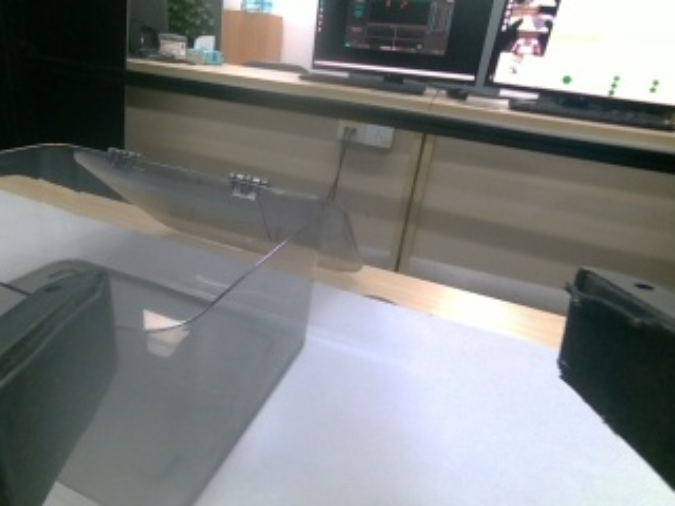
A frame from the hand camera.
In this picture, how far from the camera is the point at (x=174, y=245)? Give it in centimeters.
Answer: Depth: 34.3 centimeters.
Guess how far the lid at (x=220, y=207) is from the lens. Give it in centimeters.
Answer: Estimated at 31.6 centimeters.
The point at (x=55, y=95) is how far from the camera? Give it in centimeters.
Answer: That's 126.5 centimeters.
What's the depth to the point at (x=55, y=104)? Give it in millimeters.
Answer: That's 1278 millimeters.
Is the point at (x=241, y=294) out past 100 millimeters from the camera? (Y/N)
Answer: Y
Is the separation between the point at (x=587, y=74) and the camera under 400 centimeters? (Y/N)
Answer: Y
